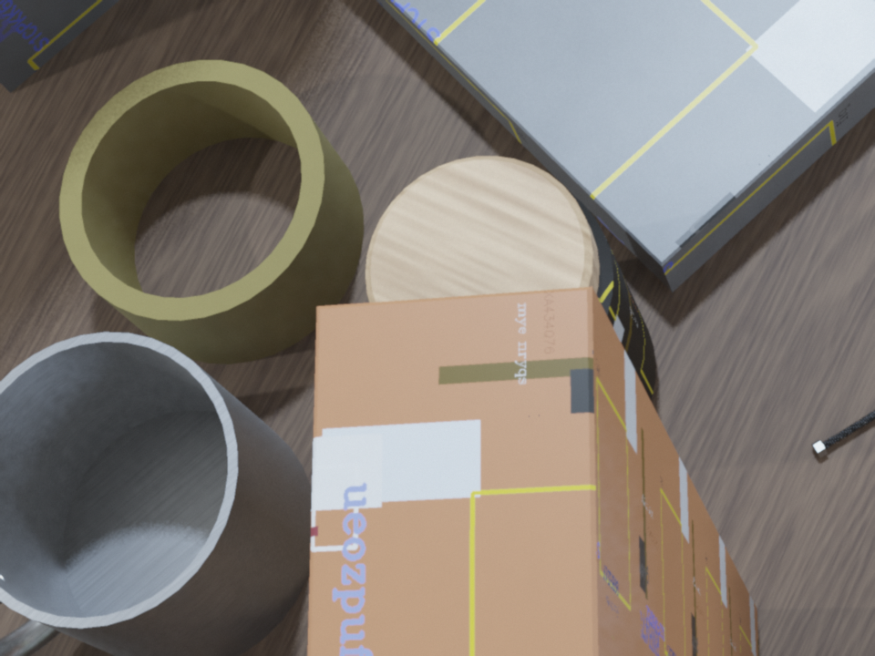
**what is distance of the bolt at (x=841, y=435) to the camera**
65.8 cm

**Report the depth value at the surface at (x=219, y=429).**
70.8 cm

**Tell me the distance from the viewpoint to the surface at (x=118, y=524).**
70.6 cm

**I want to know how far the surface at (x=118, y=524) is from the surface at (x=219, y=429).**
4.6 cm

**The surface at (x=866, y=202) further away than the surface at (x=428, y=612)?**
Yes

